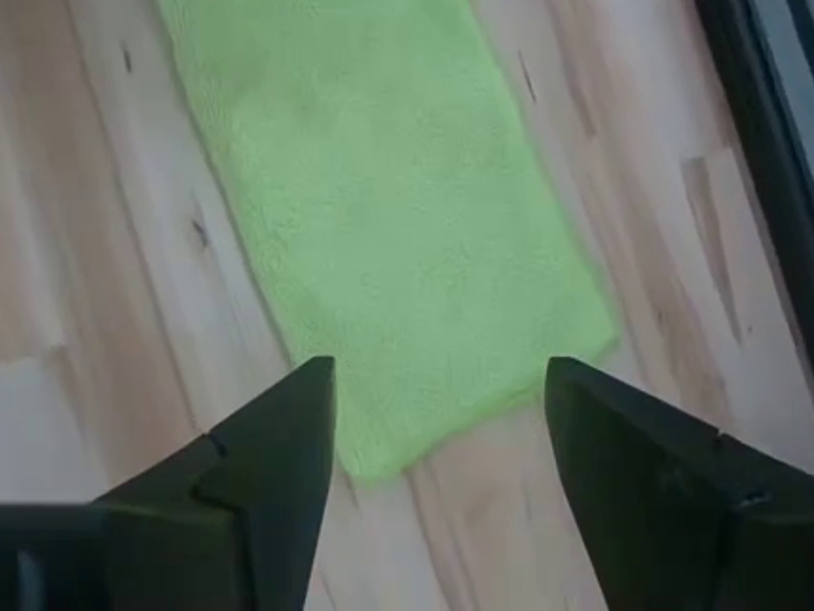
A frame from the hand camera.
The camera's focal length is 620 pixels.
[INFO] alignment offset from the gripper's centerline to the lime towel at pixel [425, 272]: Right by 1 centimetre and down by 4 centimetres.
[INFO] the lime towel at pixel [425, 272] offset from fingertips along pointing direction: 17 centimetres.
